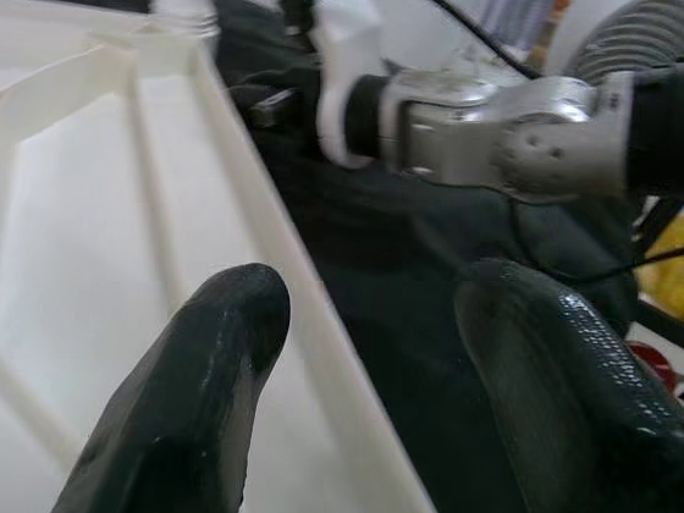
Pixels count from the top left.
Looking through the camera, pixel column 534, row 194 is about 26.2 centimetres away.
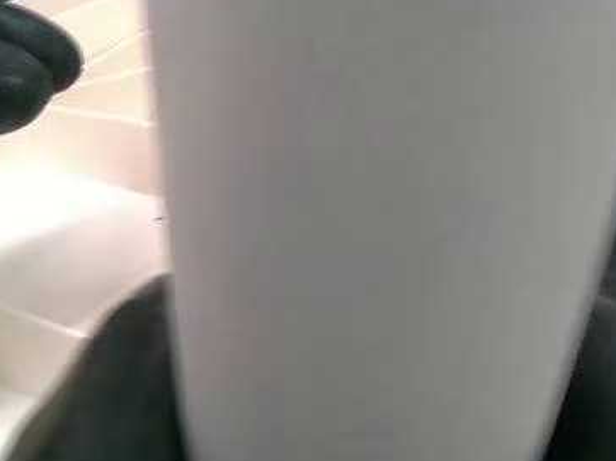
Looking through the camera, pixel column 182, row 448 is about 6.2 centimetres away.
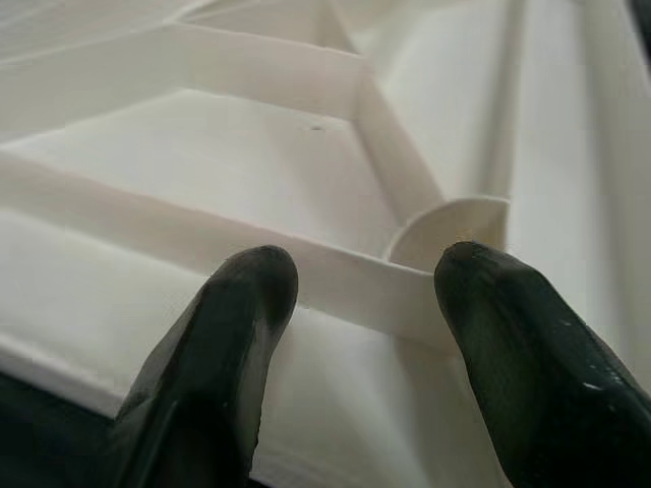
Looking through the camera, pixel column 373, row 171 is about 17.5 centimetres away.
